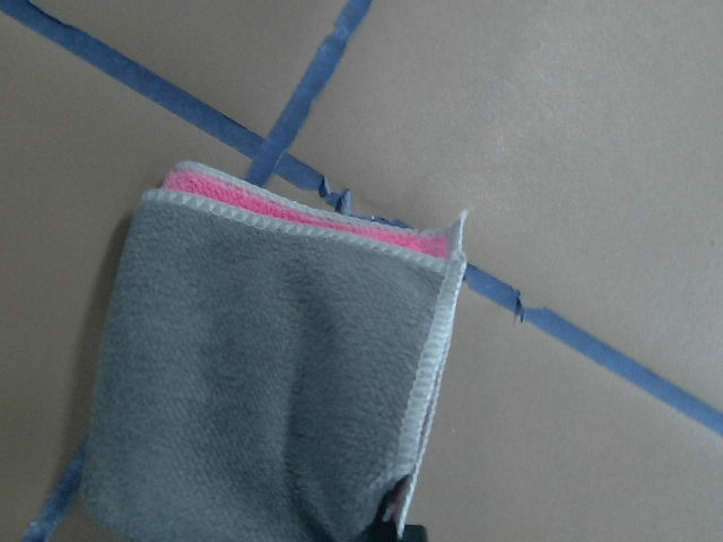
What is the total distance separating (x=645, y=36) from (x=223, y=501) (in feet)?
0.913

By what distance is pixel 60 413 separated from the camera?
20.2cm

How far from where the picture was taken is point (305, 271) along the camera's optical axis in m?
0.192

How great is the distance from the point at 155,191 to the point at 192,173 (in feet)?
0.052

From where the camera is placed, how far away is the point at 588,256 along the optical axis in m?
0.246

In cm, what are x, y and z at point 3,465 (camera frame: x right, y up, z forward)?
(-13.6, -7.3, 19.8)

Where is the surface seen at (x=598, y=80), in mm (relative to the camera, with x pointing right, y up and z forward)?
(112, 92, 248)

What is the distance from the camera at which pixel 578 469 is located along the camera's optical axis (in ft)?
0.802

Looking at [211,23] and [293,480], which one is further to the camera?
[211,23]

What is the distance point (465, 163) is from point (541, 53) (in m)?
0.064

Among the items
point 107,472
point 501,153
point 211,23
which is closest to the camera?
point 107,472

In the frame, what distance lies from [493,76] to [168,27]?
0.140 meters

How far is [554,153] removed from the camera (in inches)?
9.59

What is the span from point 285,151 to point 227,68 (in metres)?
0.041

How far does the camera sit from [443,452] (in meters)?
0.233

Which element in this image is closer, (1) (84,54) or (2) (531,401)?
(1) (84,54)

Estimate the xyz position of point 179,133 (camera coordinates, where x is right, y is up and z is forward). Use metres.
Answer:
(-0.074, 0.057, 0.213)

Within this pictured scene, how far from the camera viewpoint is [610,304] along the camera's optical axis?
0.813 feet

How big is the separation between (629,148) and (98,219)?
0.782 feet

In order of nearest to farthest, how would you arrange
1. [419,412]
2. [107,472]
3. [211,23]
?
[419,412]
[107,472]
[211,23]

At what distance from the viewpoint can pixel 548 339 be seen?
0.794 feet

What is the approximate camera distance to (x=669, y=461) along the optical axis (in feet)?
0.831
